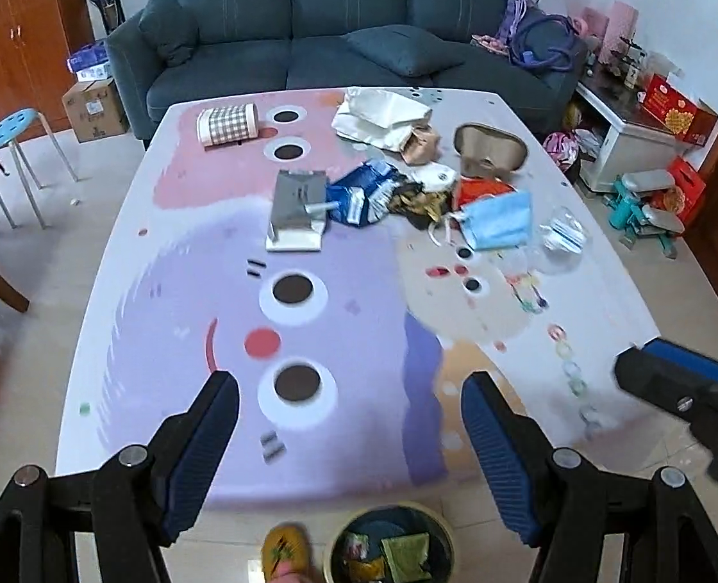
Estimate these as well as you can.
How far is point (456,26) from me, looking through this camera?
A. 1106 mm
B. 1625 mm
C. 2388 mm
B.
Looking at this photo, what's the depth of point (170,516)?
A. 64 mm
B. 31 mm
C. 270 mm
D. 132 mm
A.
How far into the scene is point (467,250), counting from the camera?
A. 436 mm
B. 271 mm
A.
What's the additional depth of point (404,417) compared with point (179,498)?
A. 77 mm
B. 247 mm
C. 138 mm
B.
